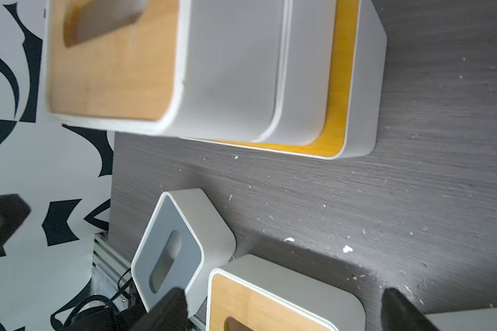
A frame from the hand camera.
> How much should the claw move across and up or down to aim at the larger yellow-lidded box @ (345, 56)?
right by 0.041 m, up by 0.066 m
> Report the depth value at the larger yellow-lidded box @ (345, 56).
0.183 m
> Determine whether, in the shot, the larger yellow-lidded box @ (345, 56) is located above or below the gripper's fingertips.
above
